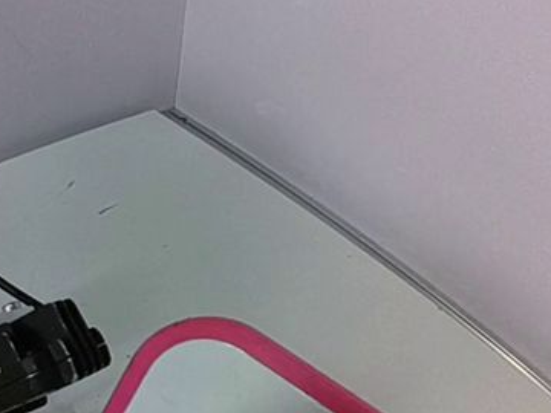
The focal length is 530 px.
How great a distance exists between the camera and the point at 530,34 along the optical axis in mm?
430

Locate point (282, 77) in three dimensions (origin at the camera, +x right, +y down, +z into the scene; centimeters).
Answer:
(1.1, -16.0, 64.4)

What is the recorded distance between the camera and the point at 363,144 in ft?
1.956

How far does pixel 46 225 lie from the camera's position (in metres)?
0.506

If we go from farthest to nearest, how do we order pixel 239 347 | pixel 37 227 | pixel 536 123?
pixel 37 227 > pixel 536 123 > pixel 239 347

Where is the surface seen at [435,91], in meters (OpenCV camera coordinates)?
(0.164, -0.119, 0.517)

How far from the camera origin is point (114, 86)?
0.688m

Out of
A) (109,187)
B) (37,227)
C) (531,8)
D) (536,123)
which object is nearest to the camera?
(531,8)

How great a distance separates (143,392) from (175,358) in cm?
1.4

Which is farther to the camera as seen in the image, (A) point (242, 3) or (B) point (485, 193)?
(A) point (242, 3)

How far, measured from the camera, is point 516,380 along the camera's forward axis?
0.481m

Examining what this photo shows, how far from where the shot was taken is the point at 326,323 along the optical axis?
482 mm

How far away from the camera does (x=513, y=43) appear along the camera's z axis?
1.459 feet

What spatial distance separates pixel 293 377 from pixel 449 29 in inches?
17.83

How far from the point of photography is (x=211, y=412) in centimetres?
12.3

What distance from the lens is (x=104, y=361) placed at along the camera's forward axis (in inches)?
5.60

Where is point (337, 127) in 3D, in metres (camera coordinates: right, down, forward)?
(0.073, -0.092, 0.614)

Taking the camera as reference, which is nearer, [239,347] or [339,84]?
[239,347]

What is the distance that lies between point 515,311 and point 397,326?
5.57 inches

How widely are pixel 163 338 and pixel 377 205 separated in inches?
19.97

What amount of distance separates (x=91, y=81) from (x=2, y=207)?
22.2 centimetres

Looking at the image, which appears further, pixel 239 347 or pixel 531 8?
pixel 531 8

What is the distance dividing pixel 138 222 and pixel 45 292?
0.136 metres
